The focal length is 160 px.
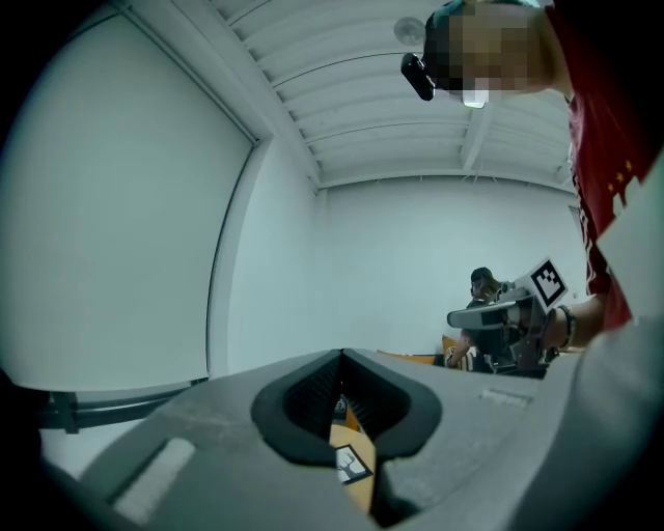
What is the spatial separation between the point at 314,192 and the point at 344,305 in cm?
146.0

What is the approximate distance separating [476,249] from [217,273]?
2.333m

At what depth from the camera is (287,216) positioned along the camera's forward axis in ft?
4.477

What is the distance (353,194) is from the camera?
73.70 inches

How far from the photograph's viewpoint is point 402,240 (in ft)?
5.200

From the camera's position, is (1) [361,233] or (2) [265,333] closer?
(2) [265,333]

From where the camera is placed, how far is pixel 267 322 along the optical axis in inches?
41.71

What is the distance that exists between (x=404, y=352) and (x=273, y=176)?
2.001m

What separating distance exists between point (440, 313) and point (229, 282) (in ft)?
5.806

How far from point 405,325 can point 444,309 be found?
42.5 cm

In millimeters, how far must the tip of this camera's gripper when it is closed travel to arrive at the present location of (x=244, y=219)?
1055

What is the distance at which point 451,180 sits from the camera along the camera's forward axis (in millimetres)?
1537

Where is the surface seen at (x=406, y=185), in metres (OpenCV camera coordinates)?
(0.889, -1.005, 1.697)

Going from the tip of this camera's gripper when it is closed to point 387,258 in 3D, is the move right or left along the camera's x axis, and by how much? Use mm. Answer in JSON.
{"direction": "right", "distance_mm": 555}

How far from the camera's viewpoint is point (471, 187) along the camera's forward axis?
1.447 metres

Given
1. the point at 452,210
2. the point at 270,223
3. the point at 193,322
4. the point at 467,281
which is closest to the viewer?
the point at 193,322

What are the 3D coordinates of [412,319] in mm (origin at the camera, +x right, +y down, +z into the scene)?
(769, 523, 1396)

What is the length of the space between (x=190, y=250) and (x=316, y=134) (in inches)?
63.07

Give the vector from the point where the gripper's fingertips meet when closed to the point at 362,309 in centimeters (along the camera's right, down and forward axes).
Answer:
(28.7, 38.7, 144.6)

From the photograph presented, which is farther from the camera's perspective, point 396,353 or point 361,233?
point 361,233

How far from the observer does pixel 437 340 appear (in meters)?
1.281

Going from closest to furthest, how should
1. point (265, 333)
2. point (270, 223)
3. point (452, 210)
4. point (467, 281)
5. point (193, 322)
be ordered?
point (193, 322) → point (265, 333) → point (270, 223) → point (467, 281) → point (452, 210)

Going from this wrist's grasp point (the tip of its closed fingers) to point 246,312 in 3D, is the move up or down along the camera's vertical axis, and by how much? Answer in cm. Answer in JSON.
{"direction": "down", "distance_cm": 23.8}

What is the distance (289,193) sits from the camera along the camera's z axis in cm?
139.9

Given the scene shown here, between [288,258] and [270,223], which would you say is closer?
[270,223]

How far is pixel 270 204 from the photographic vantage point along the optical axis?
1.139 meters

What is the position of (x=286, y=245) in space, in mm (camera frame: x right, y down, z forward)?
(-415, -190, 1345)
